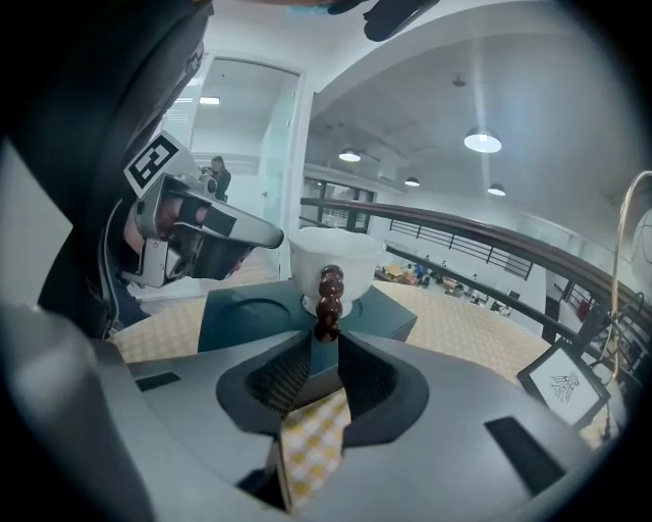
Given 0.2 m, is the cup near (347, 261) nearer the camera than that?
yes
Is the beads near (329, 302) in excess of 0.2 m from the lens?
no
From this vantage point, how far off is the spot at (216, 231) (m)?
0.129 m
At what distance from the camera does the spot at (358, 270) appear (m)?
0.133 m
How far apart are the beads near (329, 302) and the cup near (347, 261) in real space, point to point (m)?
0.045 m
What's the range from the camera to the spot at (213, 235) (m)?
0.129 m
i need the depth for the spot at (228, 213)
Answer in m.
0.131 m
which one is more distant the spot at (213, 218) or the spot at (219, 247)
the spot at (219, 247)
